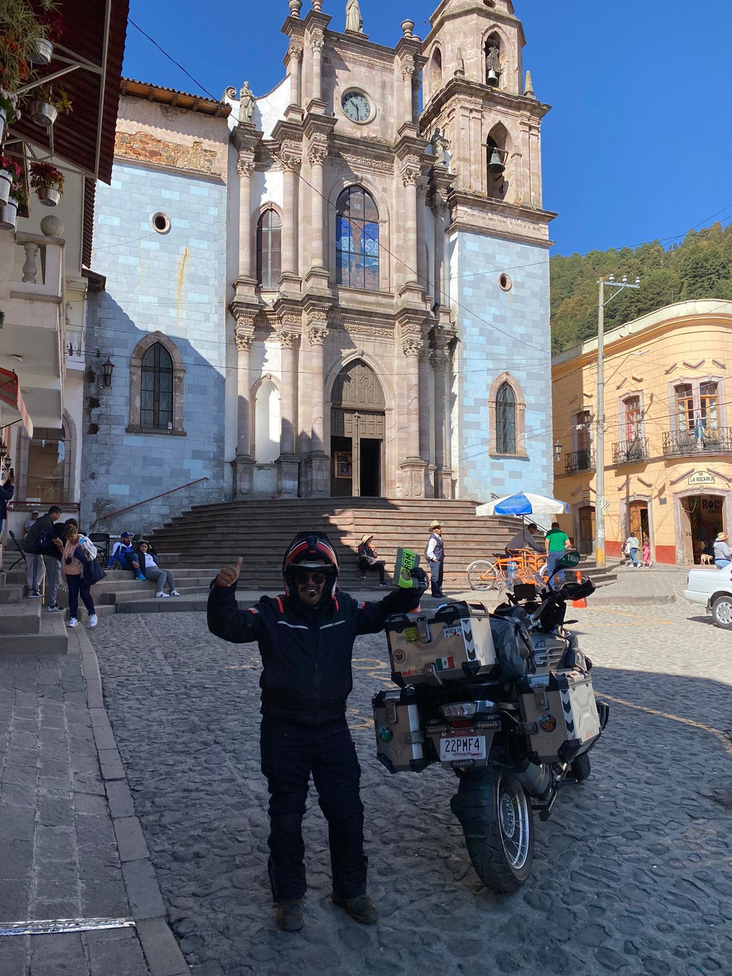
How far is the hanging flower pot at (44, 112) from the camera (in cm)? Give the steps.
Endpoints: (44, 100), (44, 128)
Real size ≈ 24.9 cm
Apparent size = 128 − 100 = 28 px
Focal length ≈ 730 px
Depth = focal length × real size ÷ apparent size = 730 × 24.9 ÷ 28 = 649.2 cm
